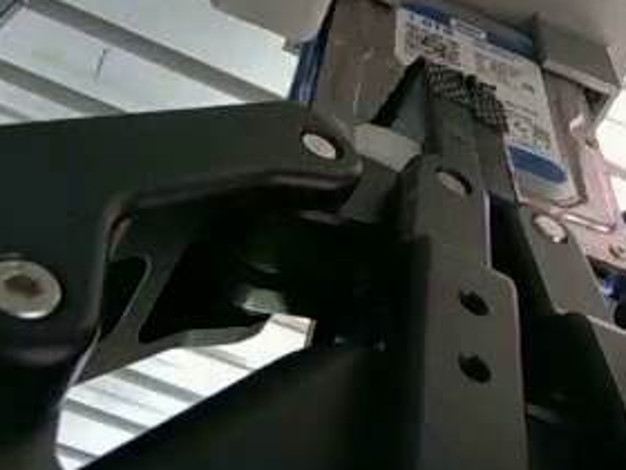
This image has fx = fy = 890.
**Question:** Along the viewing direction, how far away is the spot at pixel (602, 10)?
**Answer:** 34.8cm

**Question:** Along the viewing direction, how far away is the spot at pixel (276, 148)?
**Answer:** 10.9cm

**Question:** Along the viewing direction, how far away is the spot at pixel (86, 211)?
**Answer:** 8.5cm

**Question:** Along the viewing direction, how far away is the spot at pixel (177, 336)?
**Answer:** 10.8cm

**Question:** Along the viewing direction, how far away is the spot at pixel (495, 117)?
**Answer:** 15.1cm

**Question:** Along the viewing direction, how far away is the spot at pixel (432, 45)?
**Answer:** 30.9cm

